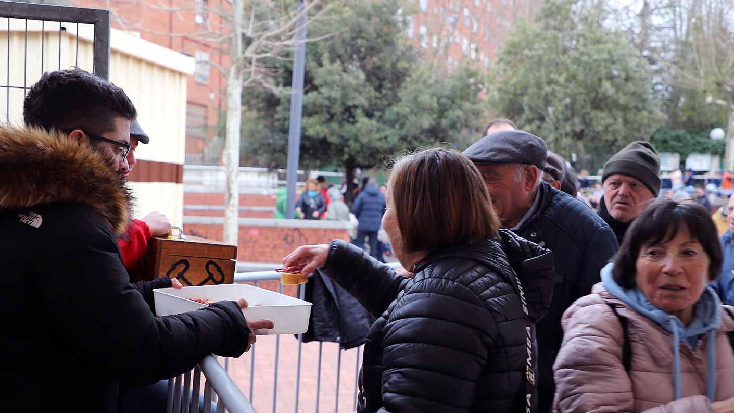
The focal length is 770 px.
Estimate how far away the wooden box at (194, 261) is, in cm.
270.1
